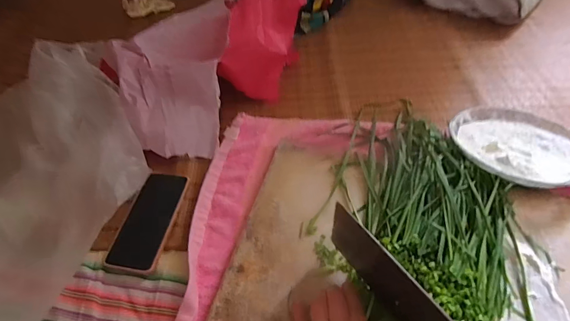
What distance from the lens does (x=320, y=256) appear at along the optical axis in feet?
1.45

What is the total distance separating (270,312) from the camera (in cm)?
40.2

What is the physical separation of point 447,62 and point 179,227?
0.60 m

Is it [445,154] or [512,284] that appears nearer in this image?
[512,284]

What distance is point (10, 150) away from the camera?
516 mm

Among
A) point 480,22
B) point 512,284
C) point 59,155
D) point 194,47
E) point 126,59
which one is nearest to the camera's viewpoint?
point 512,284

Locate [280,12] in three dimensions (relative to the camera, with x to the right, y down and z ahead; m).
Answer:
(-0.014, -0.290, 0.699)

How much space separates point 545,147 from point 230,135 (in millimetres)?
472

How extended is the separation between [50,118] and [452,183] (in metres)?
0.58

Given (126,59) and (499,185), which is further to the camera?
(126,59)

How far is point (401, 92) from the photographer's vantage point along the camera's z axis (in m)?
0.66

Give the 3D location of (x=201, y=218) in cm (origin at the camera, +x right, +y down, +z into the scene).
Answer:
(-12.3, 8.4, 48.6)

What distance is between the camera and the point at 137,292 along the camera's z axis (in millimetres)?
421

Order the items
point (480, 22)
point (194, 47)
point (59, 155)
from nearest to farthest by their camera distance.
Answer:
point (59, 155)
point (194, 47)
point (480, 22)

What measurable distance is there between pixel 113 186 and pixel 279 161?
241mm

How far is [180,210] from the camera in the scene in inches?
19.45

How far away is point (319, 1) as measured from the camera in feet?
2.59

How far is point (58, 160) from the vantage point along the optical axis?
1.522ft

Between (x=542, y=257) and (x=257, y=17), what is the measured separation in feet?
1.80

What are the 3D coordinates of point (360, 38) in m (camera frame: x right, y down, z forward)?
(0.158, -0.261, 0.776)

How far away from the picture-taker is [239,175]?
542mm

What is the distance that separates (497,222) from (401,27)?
51.7 centimetres
